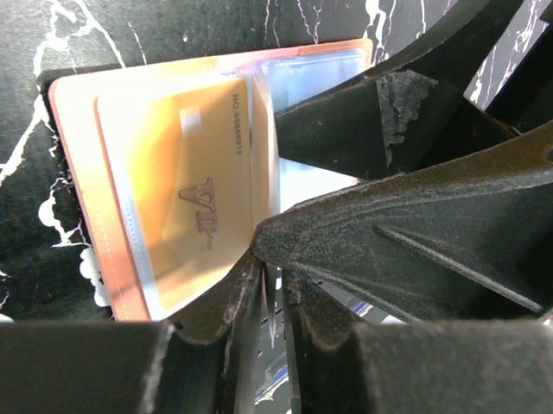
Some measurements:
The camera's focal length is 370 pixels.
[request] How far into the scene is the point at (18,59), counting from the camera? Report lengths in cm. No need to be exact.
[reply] 10 centimetres
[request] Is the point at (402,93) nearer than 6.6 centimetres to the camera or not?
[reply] nope
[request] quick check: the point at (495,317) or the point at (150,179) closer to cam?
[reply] the point at (495,317)
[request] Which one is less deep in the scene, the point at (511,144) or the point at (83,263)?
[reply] the point at (511,144)
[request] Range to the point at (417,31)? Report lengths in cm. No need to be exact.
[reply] 23 centimetres
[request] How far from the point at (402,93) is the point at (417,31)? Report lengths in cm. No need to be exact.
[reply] 11 centimetres
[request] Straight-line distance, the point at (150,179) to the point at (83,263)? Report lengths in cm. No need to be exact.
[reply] 4 centimetres
